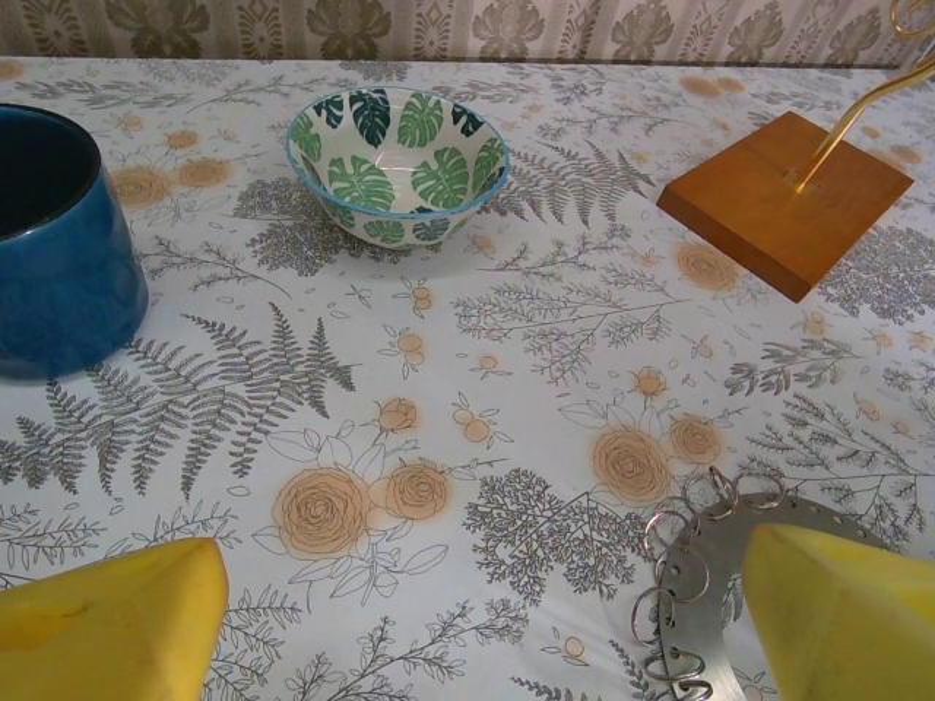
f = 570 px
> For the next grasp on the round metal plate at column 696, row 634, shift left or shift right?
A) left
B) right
B) right
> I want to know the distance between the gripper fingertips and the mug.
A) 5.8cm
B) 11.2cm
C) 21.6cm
C) 21.6cm
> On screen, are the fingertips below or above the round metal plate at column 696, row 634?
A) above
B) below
A) above
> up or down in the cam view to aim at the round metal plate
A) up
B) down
B) down
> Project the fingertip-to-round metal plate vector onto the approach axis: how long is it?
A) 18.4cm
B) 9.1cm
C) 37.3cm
B) 9.1cm
